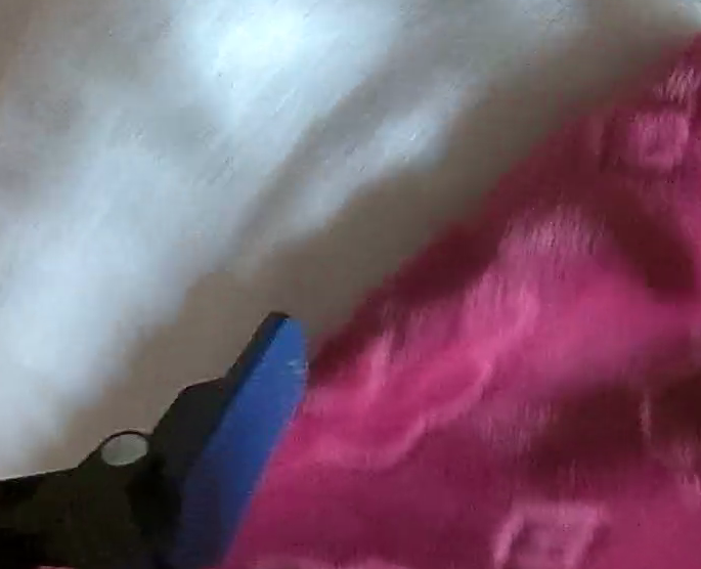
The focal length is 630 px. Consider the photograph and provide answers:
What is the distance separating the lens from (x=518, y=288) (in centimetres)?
13.8

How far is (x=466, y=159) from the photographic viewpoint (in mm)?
149

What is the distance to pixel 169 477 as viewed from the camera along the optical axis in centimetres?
8.4

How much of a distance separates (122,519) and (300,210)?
10.6cm

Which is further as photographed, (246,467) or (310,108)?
(310,108)

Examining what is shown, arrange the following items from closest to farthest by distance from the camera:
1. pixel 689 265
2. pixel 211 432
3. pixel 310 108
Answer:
pixel 211 432
pixel 689 265
pixel 310 108

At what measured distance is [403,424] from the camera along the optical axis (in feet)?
0.52

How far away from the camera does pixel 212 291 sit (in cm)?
18.2

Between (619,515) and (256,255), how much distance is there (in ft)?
0.38

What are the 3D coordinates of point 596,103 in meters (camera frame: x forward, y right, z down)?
(0.134, 0.056, -0.041)

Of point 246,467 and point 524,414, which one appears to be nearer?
point 246,467

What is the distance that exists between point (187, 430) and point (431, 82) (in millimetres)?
103

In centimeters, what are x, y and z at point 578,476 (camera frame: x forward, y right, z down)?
(14.5, 5.3, 4.9)

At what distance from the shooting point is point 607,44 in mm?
134

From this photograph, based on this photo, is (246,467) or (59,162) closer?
(246,467)

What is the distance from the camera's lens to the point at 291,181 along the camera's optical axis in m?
0.17

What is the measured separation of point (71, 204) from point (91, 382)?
0.06 metres

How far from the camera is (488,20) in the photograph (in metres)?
0.14

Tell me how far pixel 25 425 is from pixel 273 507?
117mm

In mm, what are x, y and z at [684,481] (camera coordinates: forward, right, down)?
(135, 77, 51)

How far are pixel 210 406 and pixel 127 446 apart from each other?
15mm

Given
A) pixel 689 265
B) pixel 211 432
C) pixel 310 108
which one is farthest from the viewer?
pixel 310 108

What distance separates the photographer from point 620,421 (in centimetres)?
14.0
